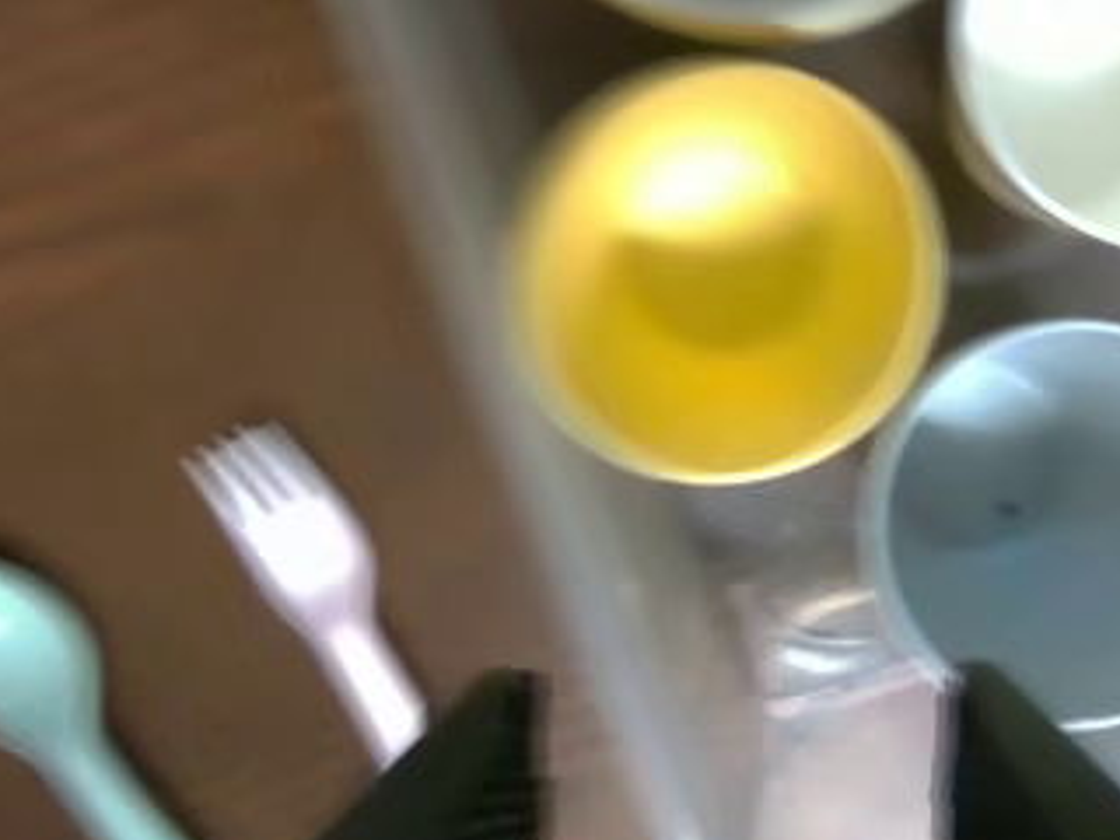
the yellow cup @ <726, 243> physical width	0.078 metres.
